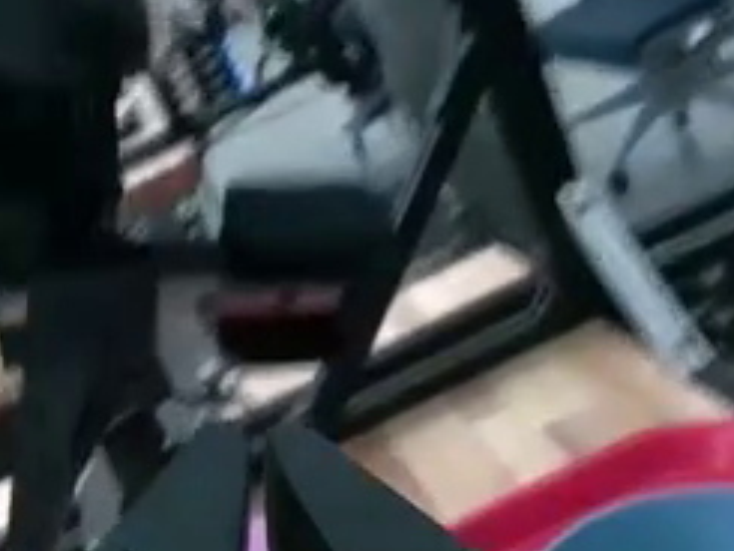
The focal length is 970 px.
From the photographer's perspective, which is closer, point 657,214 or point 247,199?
point 247,199

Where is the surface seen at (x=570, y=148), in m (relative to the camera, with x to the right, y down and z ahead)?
(0.136, -0.088, 0.715)

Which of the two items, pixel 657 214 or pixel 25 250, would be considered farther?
pixel 657 214

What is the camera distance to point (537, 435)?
2.226ft

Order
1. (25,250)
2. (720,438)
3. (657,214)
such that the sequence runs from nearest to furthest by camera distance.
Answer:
(25,250) → (720,438) → (657,214)

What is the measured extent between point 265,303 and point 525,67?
47.7 cm

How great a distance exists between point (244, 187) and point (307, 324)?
0.044 metres

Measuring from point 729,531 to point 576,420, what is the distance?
0.683ft

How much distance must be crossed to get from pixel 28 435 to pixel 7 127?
0.070m

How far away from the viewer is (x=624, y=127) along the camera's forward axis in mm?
2819

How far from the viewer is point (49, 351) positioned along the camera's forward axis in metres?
0.211

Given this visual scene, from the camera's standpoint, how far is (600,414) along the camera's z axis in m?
0.677

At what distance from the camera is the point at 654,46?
2.589 meters

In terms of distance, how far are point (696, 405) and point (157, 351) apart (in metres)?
0.485

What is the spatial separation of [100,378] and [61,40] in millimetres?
77

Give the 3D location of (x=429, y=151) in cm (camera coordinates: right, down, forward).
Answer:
(4.0, -8.6, 70.1)

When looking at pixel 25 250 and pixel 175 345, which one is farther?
pixel 175 345

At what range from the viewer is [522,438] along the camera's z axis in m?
0.680

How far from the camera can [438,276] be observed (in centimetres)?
86.3

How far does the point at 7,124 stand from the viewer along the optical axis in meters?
0.208

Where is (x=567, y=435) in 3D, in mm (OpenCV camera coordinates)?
(126, 105, 668)

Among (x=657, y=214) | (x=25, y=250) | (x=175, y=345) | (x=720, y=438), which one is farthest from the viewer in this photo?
(x=657, y=214)

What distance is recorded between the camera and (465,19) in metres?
0.668
